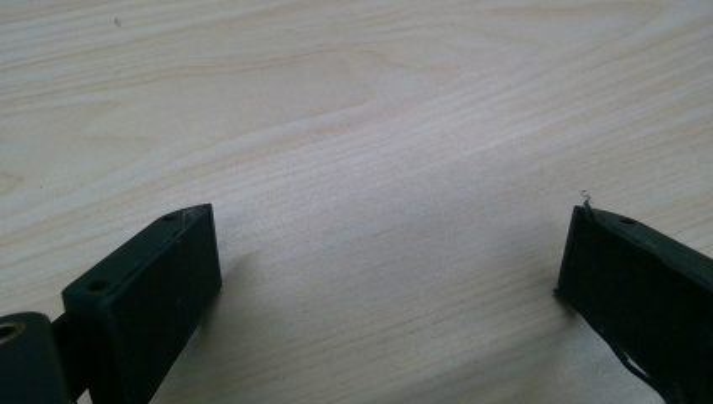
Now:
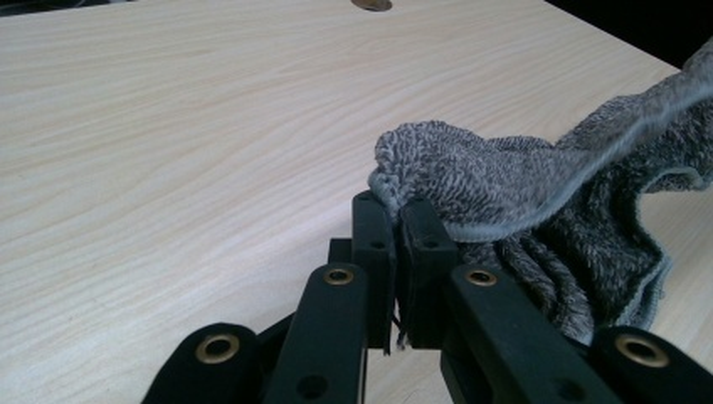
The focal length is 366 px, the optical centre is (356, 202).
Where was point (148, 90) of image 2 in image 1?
out of view
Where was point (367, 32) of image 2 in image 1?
out of view
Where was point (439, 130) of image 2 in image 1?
out of view
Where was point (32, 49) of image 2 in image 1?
out of view
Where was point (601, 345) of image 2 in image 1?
on the gripper
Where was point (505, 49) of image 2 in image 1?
out of view
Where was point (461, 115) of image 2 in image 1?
out of view
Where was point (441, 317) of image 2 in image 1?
on the gripper
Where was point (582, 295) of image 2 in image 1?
out of view
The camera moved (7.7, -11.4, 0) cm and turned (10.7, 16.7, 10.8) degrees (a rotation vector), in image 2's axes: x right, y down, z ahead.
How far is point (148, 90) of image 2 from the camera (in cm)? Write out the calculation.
In image 1: out of view, so can't triangulate
Depth by eye ~ 27.6 cm
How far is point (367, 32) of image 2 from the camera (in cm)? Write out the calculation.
In image 1: out of view, so can't triangulate
Depth by eye ~ 37.8 cm
